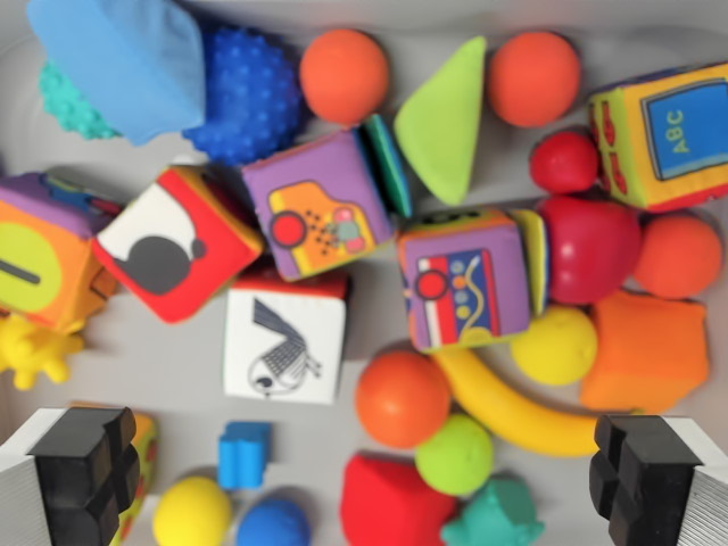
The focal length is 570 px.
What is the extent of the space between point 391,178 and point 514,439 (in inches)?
9.16

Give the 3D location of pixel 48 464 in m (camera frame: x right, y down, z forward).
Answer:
(-0.051, 0.030, 0.092)

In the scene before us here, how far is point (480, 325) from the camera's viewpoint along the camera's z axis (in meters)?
0.385

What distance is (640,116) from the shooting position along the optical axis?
365mm

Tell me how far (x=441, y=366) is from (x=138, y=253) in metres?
0.233

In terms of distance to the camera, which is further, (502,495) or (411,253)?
(502,495)

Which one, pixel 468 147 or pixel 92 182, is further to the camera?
pixel 92 182

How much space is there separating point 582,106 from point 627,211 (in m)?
0.087

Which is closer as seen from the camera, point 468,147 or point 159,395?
point 468,147

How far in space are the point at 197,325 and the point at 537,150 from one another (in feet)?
0.975

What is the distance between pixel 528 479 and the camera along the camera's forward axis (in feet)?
1.640

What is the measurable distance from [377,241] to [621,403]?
0.802 feet

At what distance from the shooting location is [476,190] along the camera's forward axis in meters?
0.442

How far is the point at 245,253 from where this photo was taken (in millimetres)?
375

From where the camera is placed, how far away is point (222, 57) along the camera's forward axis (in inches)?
13.72

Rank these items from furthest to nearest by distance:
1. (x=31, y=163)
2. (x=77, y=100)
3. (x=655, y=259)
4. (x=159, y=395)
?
(x=159, y=395) → (x=31, y=163) → (x=655, y=259) → (x=77, y=100)

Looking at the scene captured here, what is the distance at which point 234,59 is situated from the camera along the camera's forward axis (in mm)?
348

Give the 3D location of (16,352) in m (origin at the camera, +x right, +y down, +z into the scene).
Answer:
(-0.253, 0.055, 0.412)

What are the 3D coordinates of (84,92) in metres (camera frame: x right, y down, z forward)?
(-0.171, -0.108, 0.343)

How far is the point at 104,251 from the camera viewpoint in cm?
37.2

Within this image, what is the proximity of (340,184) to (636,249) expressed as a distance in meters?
0.210

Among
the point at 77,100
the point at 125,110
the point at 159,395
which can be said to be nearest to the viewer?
the point at 125,110

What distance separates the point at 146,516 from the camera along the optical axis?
1.679 ft
